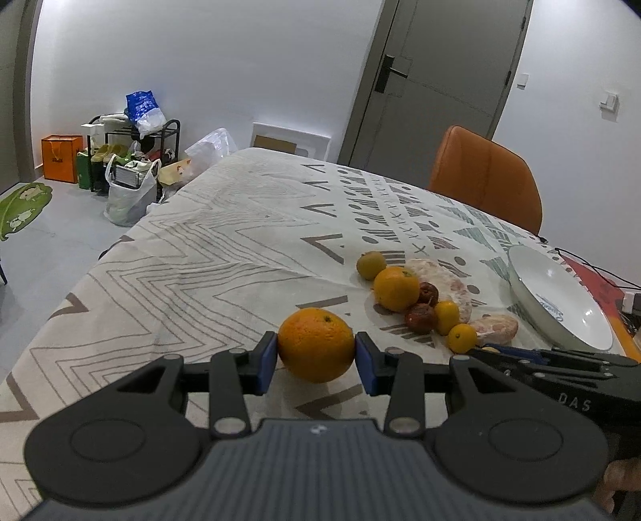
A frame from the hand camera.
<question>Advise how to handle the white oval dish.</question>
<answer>Grip the rim gently and keep it level.</answer>
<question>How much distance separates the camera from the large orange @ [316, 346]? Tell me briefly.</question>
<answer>Estimated at 13.4 centimetres.</answer>
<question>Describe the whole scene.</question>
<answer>A table covered with a patterned cream cloth holds several pieces of fruit and a white oval dish, with a black gripper in the foreground around an orange. Behind the table are a brown-orange chair, a grey door and white walls. Bags and boxes are gathered around a black rack on the left.</answer>
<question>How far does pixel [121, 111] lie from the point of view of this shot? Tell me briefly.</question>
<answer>Somewhere near 143.6 centimetres.</answer>
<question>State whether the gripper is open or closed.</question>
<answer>The gripper is partly open, with its fingers on either side of an orange.</answer>
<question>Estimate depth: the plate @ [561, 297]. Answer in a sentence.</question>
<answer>The depth is 33.9 centimetres.</answer>
